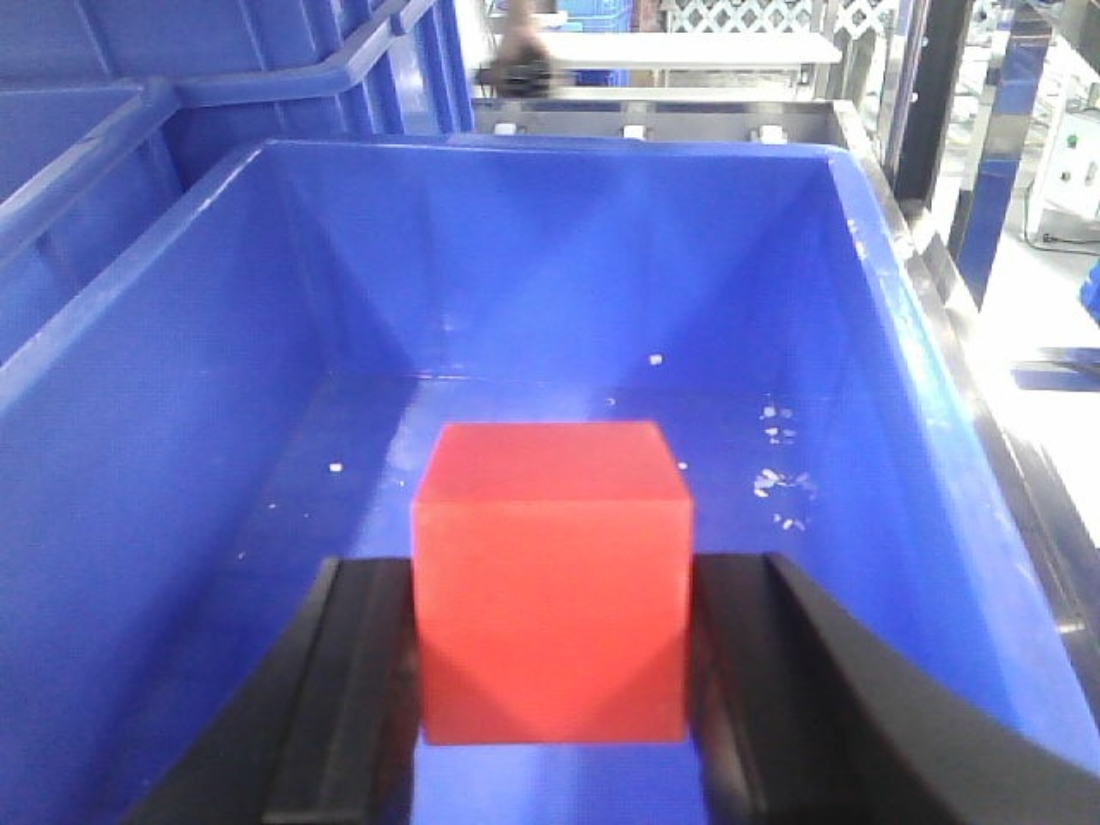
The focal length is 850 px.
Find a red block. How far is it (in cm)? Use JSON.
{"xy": [552, 576], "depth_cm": 10.5}
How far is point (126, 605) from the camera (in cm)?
38.6
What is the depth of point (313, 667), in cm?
9.0
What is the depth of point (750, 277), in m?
0.527
